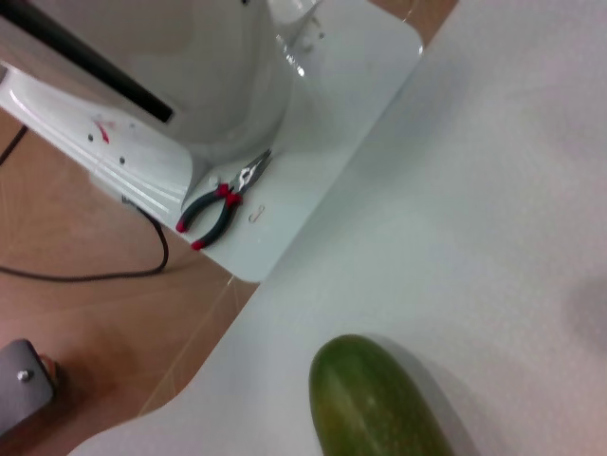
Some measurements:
Question: How far off is the point at (559,243) from whoever took this picture in centimetres? Leave out the unit.
Answer: 22.2

Question: How far off is the point at (231,168) from whoever took this picture in centimetres? Leave out the unit.
Answer: 67.0

Question: How far off is the point at (564,42) from whoever took this picture in centimetres? Leave out the unit.
Answer: 22.6

